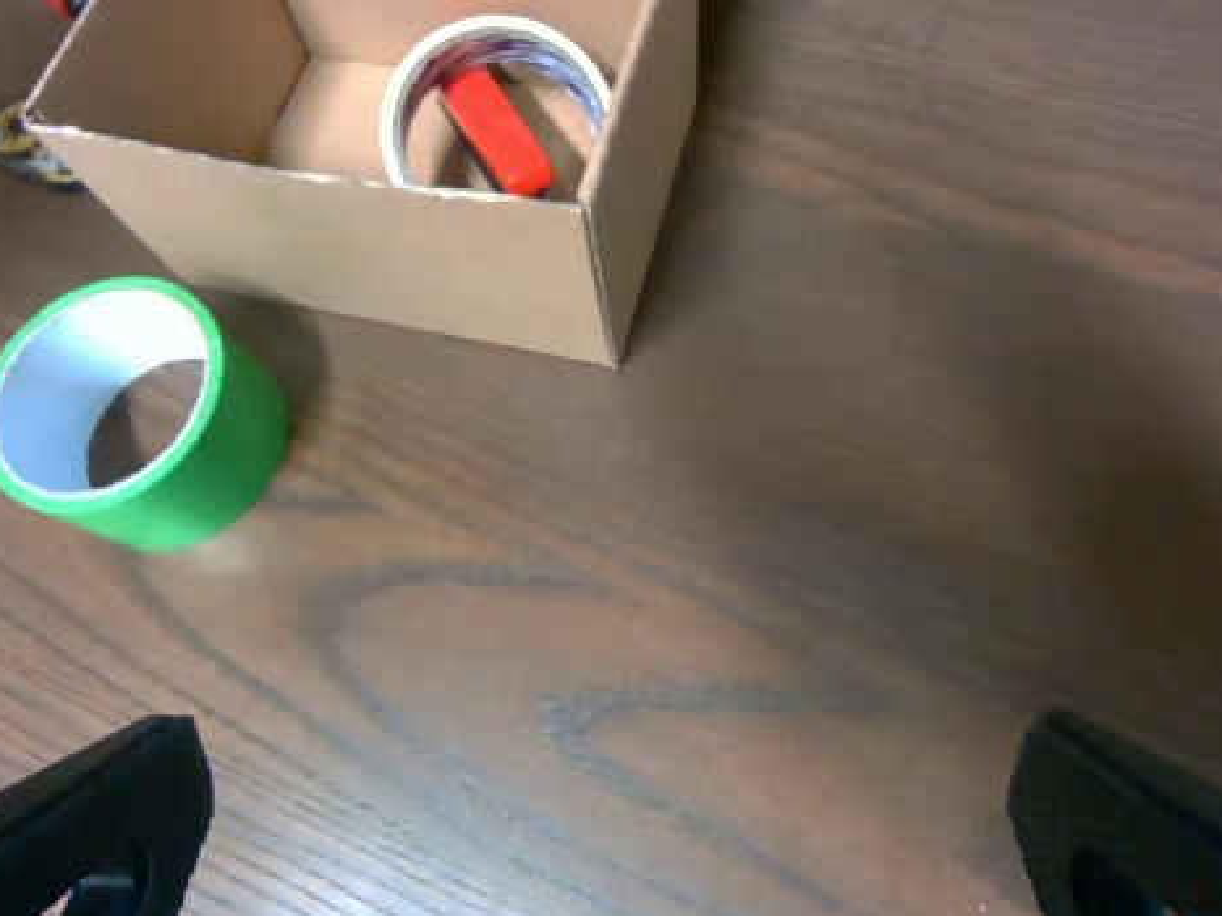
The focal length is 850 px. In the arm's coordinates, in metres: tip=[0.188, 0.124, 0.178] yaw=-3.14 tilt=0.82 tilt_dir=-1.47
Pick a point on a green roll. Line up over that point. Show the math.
Green roll: pixel (126, 325)
Where the gripper would land: (666, 804)
Gap right in the picture: about -0.200 m
Gap up in the picture: about 0.165 m
Picture right, in the arm's axes = (cos(yaw), sin(yaw)) = (cos(-3.14), sin(-3.14)) = (-1.000, -0.002)
Picture up, in the arm's axes = (-sin(yaw), cos(yaw)) = (0.002, -1.000)
Move = gap right * picture right + gap up * picture up = -0.200 * (-1.000, -0.002) + 0.165 * (0.002, -1.000) = (0.200, -0.165) m
New position = tip + move = (0.188, 0.124) + (0.200, -0.165) = (0.388, -0.041) m
Length of the move = sqrt(0.200^2 + (-0.165)^2) = 0.259 m
Lined up to begin with (within 0.02 m)? 0.259 >= 0.02, so no
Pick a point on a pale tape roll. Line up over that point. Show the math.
Pale tape roll: pixel (464, 51)
Where the gripper would land: (666, 804)
Gap right in the picture: about -0.071 m
Gap up in the picture: about 0.269 m
Picture right, in the arm's axes = (cos(yaw), sin(yaw)) = (cos(-3.14), sin(-3.14)) = (-1.000, -0.002)
Picture up, in the arm's axes = (-sin(yaw), cos(yaw)) = (0.002, -1.000)
Move = gap right * picture right + gap up * picture up = -0.071 * (-1.000, -0.002) + 0.269 * (0.002, -1.000) = (0.072, -0.269) m
New position = tip + move = (0.188, 0.124) + (0.072, -0.269) = (0.260, -0.145) m
Length of the move = sqrt(0.072^2 + (-0.269)^2) = 0.278 m
Lined up to begin with (within 0.02 m)? 0.278 >= 0.02, so no
